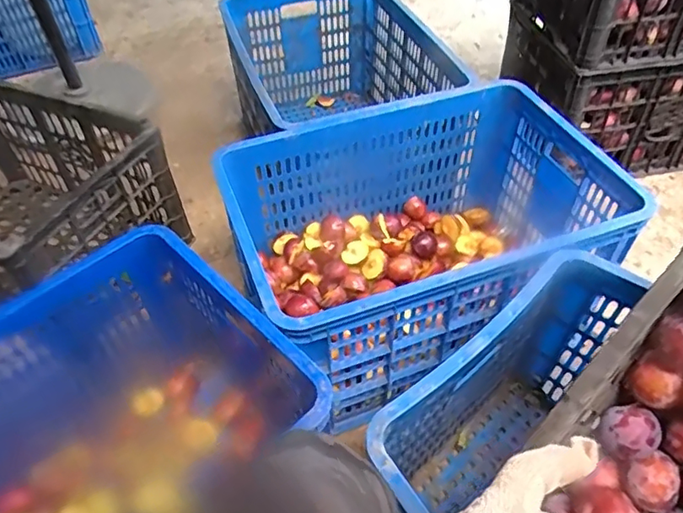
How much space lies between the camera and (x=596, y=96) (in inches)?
44.17

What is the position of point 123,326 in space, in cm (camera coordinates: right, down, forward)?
(-31.5, 10.2, 80.3)

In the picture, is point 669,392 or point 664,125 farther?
point 664,125

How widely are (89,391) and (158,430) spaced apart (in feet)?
0.397

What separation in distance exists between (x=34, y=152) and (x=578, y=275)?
41.66 inches

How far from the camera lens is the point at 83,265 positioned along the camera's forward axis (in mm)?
686

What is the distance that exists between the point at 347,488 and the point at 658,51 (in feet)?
3.575

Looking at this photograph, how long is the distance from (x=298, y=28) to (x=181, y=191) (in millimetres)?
507

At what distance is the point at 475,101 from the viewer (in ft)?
3.292

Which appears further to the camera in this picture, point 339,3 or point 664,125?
point 339,3

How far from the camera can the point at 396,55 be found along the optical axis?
1.343 m

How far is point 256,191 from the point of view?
923mm

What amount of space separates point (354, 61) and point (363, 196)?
591 millimetres

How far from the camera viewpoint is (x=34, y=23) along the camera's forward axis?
4.743ft

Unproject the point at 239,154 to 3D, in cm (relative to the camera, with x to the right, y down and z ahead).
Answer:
(-15.7, -15.6, 85.3)

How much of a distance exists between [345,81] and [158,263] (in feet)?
3.048

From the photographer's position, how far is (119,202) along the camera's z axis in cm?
90.1

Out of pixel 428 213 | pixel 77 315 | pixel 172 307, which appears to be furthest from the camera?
pixel 428 213

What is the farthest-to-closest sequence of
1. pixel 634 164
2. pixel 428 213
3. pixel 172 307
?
pixel 634 164
pixel 428 213
pixel 172 307

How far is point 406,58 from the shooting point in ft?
4.410

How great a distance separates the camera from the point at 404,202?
107.3cm

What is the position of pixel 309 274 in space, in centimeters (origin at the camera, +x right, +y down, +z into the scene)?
(-5.5, 3.2, 97.2)

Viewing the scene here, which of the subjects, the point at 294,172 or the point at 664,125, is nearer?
the point at 294,172
